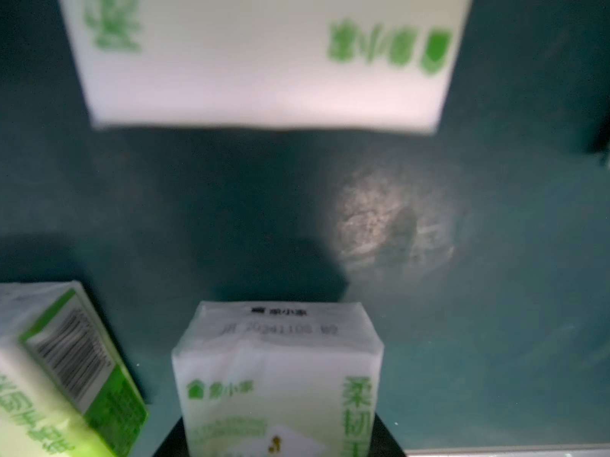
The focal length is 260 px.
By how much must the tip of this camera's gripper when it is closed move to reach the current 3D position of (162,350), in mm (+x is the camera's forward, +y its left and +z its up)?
(5, 50, 9)

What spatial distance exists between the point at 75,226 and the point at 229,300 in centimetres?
5.0

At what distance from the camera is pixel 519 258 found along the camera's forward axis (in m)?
0.088

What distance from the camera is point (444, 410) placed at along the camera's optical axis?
0.136 meters

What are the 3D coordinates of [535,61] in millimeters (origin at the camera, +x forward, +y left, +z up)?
(61, -49, 33)

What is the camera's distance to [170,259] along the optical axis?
7.7 centimetres

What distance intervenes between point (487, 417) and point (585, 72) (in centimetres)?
15.6

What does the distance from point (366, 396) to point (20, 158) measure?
0.101 m

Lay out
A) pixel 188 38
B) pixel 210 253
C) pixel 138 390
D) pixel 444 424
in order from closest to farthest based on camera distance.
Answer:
pixel 188 38, pixel 210 253, pixel 138 390, pixel 444 424

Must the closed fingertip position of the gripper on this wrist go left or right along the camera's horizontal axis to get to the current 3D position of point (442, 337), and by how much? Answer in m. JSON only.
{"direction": "right", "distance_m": 0.062}

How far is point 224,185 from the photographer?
6.8 cm

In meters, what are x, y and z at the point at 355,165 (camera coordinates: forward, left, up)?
(0.068, -0.013, 0.015)

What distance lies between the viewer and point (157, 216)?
70 mm

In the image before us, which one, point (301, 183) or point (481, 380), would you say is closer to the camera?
point (301, 183)

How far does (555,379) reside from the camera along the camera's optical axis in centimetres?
12.6

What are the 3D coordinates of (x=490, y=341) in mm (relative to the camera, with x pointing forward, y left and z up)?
(109, -75, -44)

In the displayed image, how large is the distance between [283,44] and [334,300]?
7.1 centimetres

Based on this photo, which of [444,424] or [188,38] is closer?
[188,38]

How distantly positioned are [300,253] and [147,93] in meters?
0.055

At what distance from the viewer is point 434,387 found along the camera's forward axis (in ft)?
0.407

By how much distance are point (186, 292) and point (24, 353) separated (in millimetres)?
43

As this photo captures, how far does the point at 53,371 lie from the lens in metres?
0.068

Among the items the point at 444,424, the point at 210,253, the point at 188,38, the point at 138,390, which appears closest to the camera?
the point at 188,38

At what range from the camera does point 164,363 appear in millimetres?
101

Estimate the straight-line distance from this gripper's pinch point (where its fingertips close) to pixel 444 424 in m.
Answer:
0.110

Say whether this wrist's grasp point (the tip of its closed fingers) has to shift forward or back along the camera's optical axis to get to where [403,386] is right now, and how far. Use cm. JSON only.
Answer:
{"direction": "forward", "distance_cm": 3.0}

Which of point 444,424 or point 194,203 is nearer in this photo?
point 194,203
